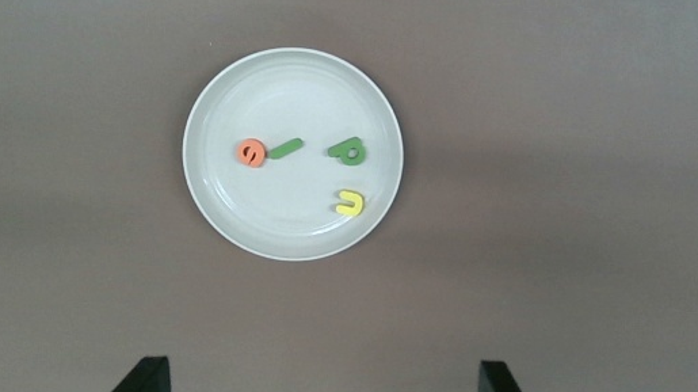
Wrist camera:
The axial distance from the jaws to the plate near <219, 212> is 336 millimetres.
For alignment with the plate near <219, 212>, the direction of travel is left.
